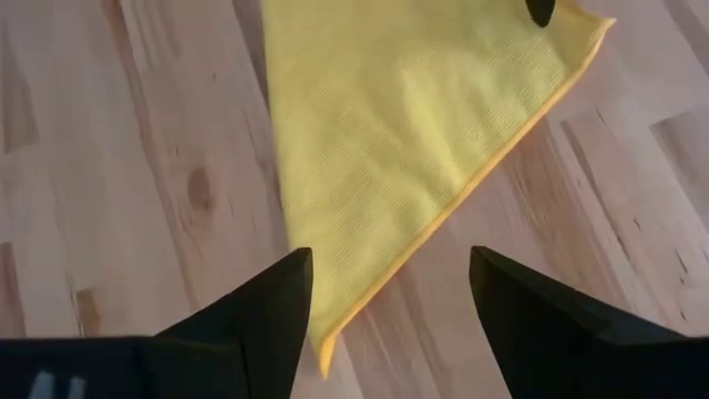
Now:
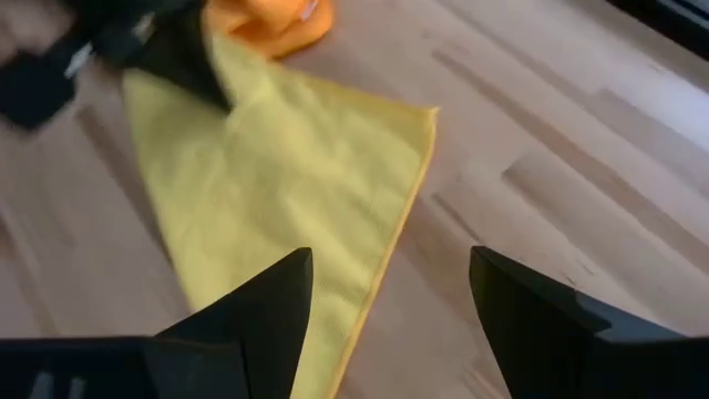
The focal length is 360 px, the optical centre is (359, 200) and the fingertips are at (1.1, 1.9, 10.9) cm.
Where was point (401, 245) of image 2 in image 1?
[507, 161]
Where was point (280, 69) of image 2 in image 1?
out of view
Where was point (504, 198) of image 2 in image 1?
[644, 152]
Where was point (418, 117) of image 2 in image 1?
[587, 24]
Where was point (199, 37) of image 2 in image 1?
out of view
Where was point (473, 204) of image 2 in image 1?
[605, 145]
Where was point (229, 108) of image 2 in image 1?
out of view
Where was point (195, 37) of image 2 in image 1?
out of view
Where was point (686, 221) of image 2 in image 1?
out of view
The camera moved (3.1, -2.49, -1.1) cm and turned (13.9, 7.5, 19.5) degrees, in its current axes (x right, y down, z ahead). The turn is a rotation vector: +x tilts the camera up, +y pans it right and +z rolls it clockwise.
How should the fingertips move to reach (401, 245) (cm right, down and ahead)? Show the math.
Same point in image 1: (507, 161)
Lens distortion: small
With the camera's turn undone = (507, 161) rotated by (-13.9, -7.5, -19.5) degrees = (448, 210)
Parallax in x = 448 − 401 = 47 px
Pixels from centre = 448 − 359 = 89 px
Depth = (focal length × move right − pixels from centre × move ahead) / parallax = (360 × 3.1 − 89 × (-1.1)) / 47 = (1116 − (-97.9)) / 47 = 1213.9 / 47 = 25.8 cm
Right of the camera = (x − centre x) × depth / focal length = (401 − 359) × 25.8 / 360 = 3.0 cm
Down from the camera = (y − centre y) × depth / focal length = (245 − 200) × 25.8 / 360 = 3.2 cm
From the fingertips = (right, down, depth) − fingertips = (3.0, 3.2, 25.8) − (1.1, 1.9, 10.9) = (1.9, 1.3, 14.9) cm
Is that point where the fingertips would close? no
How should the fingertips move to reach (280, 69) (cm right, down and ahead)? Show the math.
Same point in image 1: out of view, so can't triangulate
Depth by eye ≈ 30.2 cm
Right of the camera = (x − centre x) × depth / focal length = (280 − 359) × 30.2 / 360 = -6.6 cm
Down from the camera = (y − centre y) × depth / focal length = (69 − 200) × 30.2 / 360 = -11.0 cm
From the fingertips = (right, down, depth) − fingertips = (-6.6, -11.0, 30.2) − (1.1, 1.9, 10.9) = (-7.7, -12.9, 19.3) cm
Is that point where the fingertips would close? no
